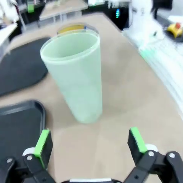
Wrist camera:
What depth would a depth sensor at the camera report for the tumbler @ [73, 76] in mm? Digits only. 181
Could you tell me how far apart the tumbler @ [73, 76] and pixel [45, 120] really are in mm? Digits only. 160
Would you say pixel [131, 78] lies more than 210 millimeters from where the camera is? Yes.
